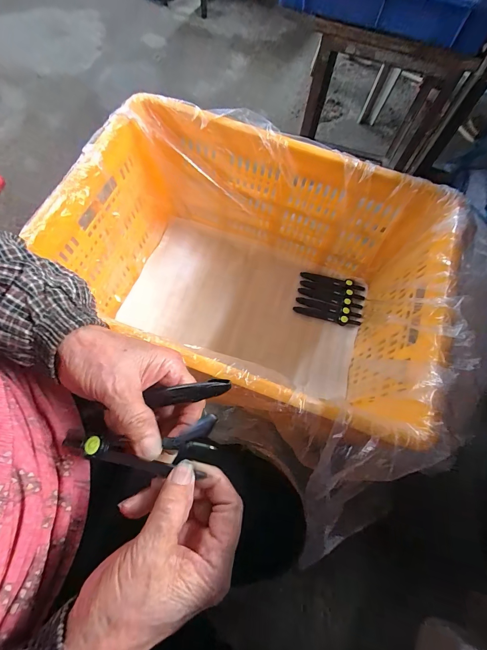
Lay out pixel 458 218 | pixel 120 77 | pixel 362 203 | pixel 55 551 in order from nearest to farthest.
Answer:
1. pixel 55 551
2. pixel 458 218
3. pixel 362 203
4. pixel 120 77

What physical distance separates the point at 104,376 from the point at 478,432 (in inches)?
21.07

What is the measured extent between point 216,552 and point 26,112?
161.1cm

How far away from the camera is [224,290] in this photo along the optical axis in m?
0.604

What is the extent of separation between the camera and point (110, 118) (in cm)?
40.2

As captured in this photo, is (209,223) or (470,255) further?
(209,223)

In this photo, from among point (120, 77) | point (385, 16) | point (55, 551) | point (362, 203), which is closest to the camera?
point (55, 551)

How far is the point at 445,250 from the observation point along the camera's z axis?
0.383m

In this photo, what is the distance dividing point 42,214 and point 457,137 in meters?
1.476

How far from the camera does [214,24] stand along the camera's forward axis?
1550mm

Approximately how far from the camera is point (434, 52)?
0.606 meters

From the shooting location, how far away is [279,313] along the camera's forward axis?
598mm

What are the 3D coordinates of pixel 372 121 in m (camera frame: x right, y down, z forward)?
(0.506, -0.797, 1.174)

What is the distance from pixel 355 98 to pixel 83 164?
1.435 metres

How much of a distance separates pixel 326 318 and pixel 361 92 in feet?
4.259

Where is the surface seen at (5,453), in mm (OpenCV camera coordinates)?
(-154, 83, 194)

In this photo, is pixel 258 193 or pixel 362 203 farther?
pixel 258 193

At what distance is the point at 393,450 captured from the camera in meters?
0.287

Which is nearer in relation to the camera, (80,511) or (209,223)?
(80,511)

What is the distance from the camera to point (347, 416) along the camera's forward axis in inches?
11.29

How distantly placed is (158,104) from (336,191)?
0.287 meters

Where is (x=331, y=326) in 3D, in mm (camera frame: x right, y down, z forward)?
(173, 3, 593)

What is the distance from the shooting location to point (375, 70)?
4.156ft
